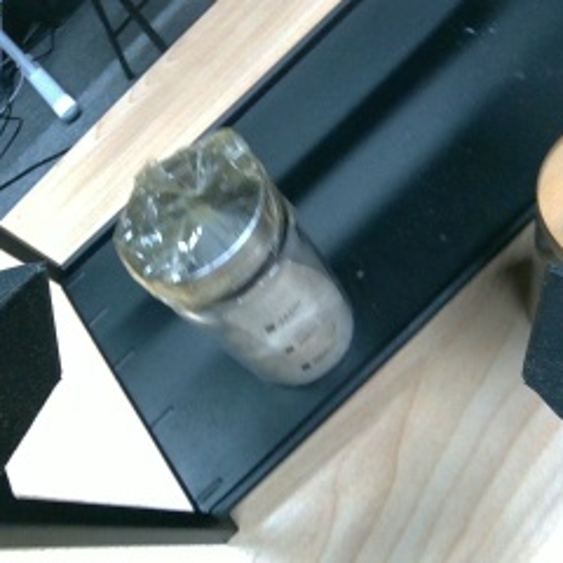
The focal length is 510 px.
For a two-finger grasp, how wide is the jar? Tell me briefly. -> 2.0 inches or so.
